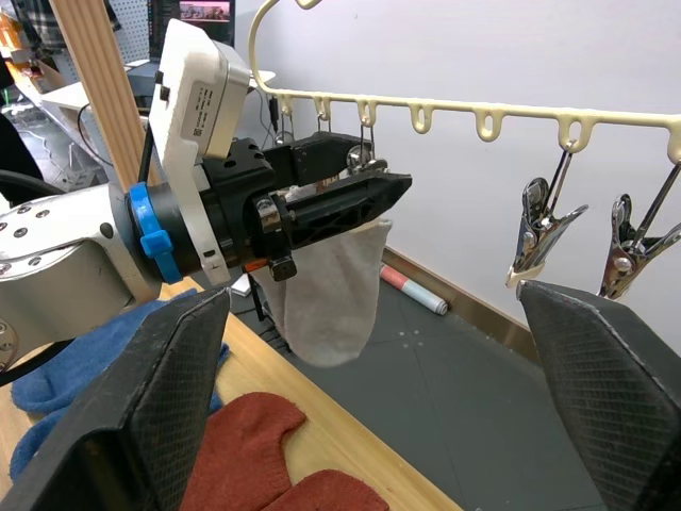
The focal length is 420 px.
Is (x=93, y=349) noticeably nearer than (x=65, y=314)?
No

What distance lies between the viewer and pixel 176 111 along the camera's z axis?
0.482 feet

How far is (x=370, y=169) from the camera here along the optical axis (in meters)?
0.226

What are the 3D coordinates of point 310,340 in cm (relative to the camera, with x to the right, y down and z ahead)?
(-2.3, 6.6, 31.1)

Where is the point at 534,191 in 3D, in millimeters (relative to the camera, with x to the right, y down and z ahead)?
(85, -27, 180)

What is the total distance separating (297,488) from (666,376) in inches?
10.75

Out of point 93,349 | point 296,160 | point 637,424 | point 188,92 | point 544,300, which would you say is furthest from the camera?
point 93,349

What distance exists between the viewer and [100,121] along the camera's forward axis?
1.507ft

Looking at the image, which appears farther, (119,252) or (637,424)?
(119,252)

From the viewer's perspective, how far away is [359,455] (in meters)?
0.305

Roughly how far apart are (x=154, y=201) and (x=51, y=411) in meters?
0.271

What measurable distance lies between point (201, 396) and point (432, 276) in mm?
1247

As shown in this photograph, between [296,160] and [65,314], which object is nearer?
[65,314]

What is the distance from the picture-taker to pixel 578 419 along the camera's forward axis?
8.0 cm

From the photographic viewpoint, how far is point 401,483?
11.35 inches

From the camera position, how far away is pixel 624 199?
0.175 meters

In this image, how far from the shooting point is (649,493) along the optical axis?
6.3 centimetres

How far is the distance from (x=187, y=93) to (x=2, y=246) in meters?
0.100

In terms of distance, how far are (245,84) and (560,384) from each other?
136 millimetres

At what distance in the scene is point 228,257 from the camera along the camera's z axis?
19.2cm

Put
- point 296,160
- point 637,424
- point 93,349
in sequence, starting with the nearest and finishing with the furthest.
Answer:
point 637,424 < point 296,160 < point 93,349

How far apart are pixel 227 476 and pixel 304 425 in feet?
0.216

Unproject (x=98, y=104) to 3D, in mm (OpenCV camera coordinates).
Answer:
(-266, -162, 449)
